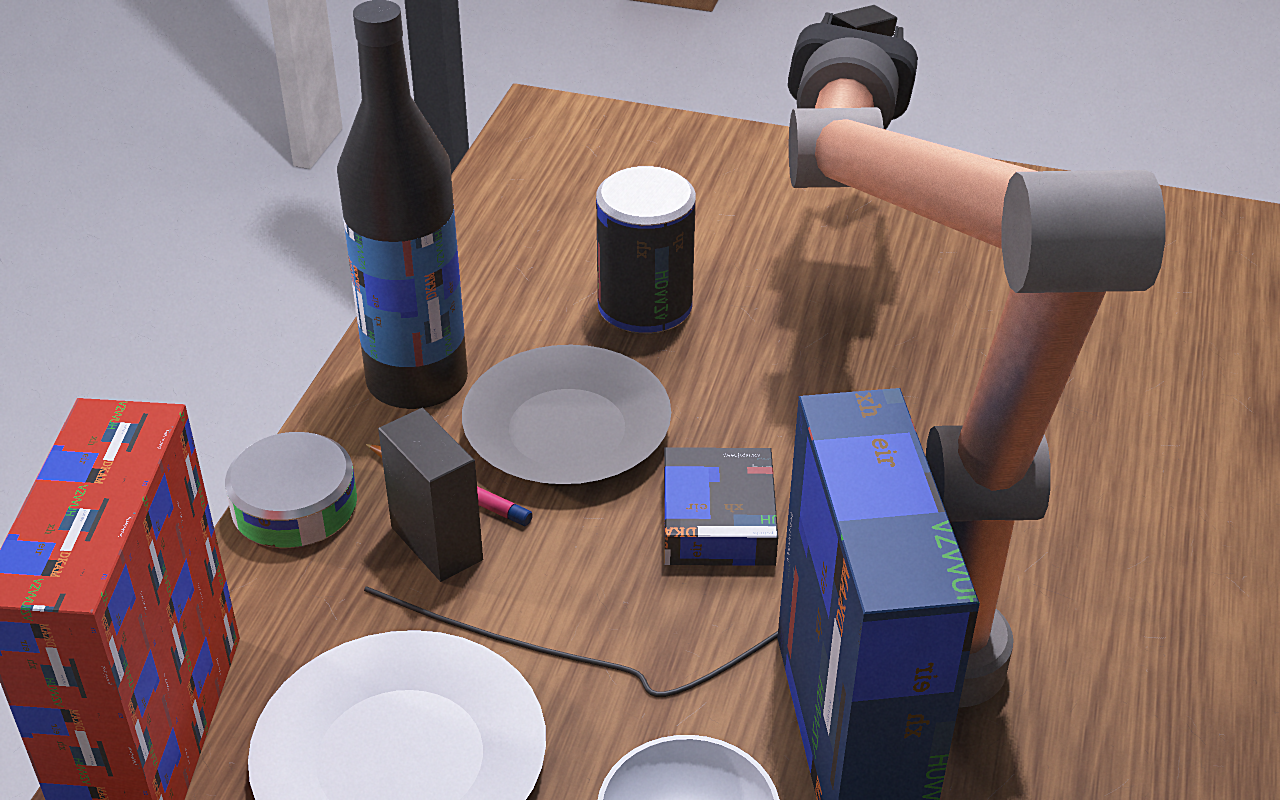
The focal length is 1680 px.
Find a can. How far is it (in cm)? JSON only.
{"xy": [645, 249], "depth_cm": 123.6}
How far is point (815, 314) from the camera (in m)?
1.31
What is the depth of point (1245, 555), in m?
1.12
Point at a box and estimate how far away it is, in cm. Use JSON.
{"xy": [431, 493], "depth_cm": 104.6}
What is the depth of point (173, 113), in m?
3.23
